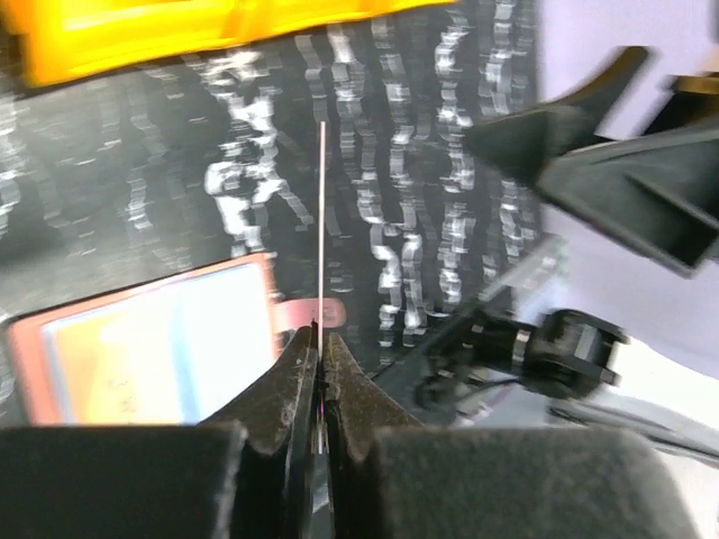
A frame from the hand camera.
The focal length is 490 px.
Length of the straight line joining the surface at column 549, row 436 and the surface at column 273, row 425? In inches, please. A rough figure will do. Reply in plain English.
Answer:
Estimated: 2 in.
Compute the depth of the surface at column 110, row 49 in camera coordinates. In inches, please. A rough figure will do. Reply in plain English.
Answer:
Depth: 8 in.
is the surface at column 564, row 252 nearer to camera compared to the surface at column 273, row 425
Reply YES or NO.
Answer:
NO
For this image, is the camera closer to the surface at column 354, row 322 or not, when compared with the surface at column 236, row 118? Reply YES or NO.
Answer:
NO
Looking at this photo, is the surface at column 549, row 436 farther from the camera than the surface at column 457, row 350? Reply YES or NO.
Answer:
NO
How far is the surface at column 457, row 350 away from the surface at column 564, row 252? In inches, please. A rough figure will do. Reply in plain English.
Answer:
Looks like 13 in.
